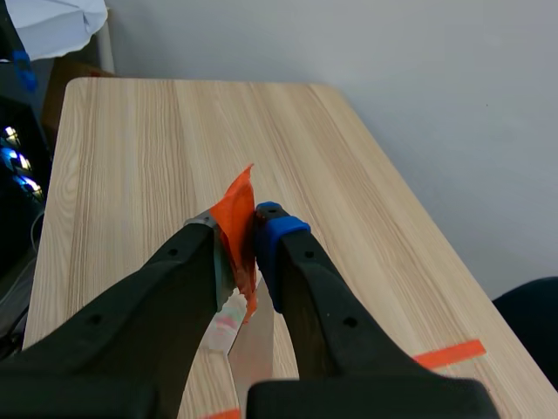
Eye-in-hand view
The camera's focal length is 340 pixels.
Q: Find which of the surface at [118, 127] and the surface at [467, 44] lies farther from the camera.
A: surface at [467, 44]
Q: So which is further, the surface at [145, 159] or the surface at [36, 339]?
A: surface at [145, 159]
Q: Distance of the surface at [15, 162] from the lens (inches)? No need to be exact. Number only.
A: 43
Q: Which of the surface at [138, 243] and the surface at [357, 40] is at the greater distance from the camera?
A: surface at [357, 40]
Q: How long would a straight line from the surface at [138, 243] to the surface at [145, 159] be (inches)? No need to be exact. Number only.
A: 7
